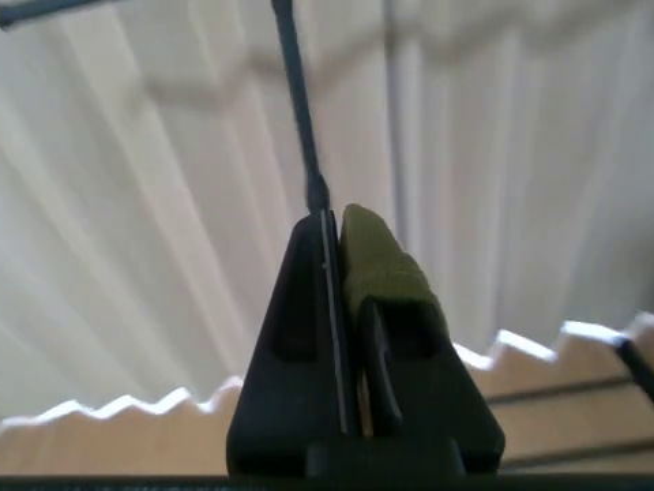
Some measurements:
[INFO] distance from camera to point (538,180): 94.4 cm
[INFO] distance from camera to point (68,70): 71.4 cm
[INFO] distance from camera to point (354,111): 78.5 cm
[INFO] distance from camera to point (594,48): 75.9 cm
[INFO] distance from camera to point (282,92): 75.3 cm
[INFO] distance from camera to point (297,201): 89.5 cm
